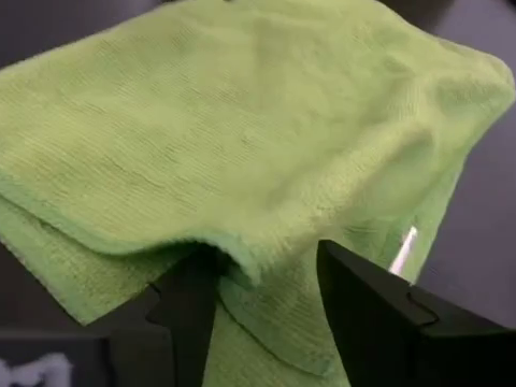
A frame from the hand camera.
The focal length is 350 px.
Along the approach vector, what's the offset from the TCP to the green towel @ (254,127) (cm)? Answer: 7.1 centimeters.
how far up or down should you move the gripper, in its own frame, to line up on the green towel (cm)? Answer: Up 2.7 centimeters.
